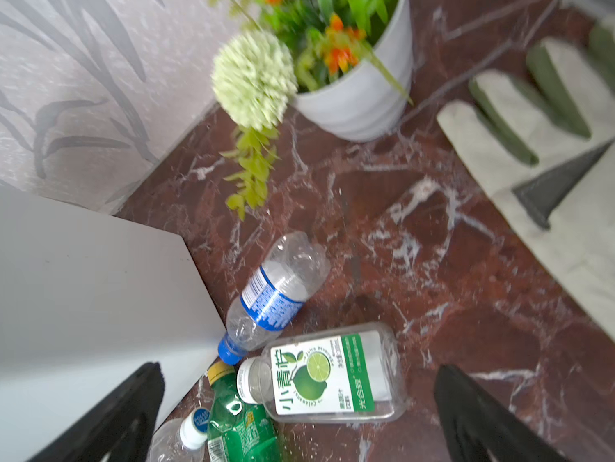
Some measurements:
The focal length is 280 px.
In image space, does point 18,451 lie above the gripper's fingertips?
No.
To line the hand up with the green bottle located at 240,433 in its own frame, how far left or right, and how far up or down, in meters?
Left 0.052 m; down 0.218 m.
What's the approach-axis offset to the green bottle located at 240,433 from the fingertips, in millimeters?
Around 96 mm.
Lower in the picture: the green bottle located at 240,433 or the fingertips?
The green bottle located at 240,433.
